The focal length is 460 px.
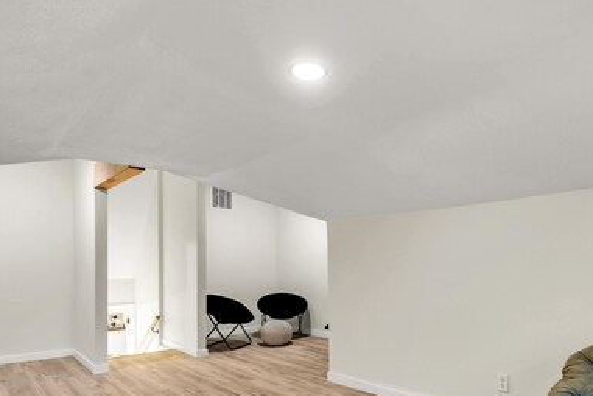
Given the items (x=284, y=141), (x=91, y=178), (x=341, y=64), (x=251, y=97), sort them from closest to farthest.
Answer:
(x=341, y=64), (x=251, y=97), (x=284, y=141), (x=91, y=178)

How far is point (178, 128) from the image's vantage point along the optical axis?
2544 millimetres

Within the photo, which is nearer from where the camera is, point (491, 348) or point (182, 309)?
point (491, 348)

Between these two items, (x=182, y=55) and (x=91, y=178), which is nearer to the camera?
(x=182, y=55)

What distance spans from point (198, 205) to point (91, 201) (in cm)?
109

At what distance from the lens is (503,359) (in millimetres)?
2687

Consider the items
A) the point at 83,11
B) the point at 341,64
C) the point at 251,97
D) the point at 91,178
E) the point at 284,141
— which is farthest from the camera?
the point at 91,178

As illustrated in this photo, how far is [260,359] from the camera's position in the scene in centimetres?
521

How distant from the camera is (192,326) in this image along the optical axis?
18.1 feet

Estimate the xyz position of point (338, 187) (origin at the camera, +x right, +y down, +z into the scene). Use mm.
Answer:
(312, -62, 3277)

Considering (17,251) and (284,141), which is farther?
(17,251)

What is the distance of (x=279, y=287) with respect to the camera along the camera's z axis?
7.50m

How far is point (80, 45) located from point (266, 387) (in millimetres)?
3229

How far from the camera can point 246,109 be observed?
2.28m

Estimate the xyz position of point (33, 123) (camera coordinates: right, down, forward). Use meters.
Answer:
(-1.18, -0.32, 2.27)

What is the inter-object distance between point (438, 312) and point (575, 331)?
945 millimetres

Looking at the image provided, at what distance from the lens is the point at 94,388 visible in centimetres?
416

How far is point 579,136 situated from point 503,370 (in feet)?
4.99

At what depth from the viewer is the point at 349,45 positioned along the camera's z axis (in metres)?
1.71

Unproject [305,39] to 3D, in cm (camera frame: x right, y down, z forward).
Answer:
(4, -55, 170)

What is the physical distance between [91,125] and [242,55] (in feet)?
3.36

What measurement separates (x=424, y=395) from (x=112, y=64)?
2.85 metres

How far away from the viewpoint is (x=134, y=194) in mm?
6938
